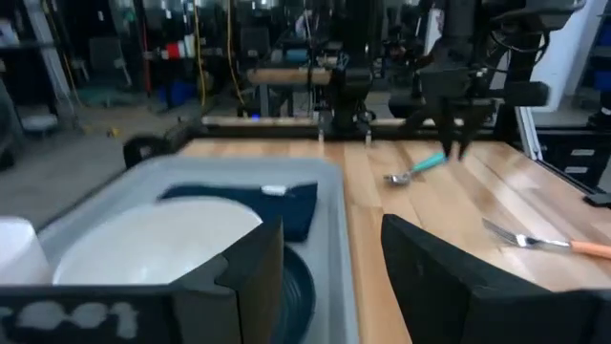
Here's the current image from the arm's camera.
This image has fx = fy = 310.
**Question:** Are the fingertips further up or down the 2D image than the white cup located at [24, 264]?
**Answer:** In the 2D image, the fingertips appear further up.

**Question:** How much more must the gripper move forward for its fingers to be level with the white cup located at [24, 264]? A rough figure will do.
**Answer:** The white cup located at [24, 264]: 9 cm.

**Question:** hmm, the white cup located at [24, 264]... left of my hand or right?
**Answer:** left

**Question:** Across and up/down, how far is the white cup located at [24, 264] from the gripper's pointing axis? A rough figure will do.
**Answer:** Move 22 cm to the left and 8 cm down.

